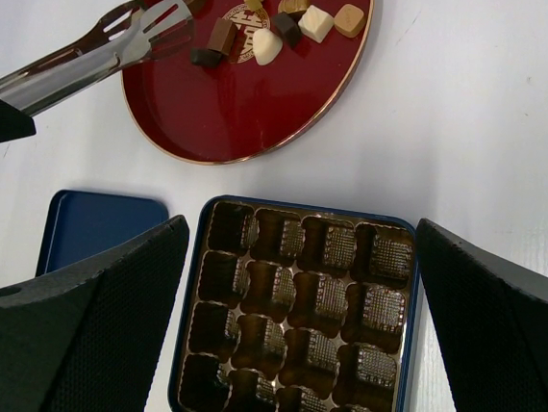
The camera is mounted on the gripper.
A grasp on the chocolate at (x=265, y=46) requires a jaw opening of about 3cm.
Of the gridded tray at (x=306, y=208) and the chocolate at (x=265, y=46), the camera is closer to the gridded tray.
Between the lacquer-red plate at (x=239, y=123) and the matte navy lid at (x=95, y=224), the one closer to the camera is the lacquer-red plate.
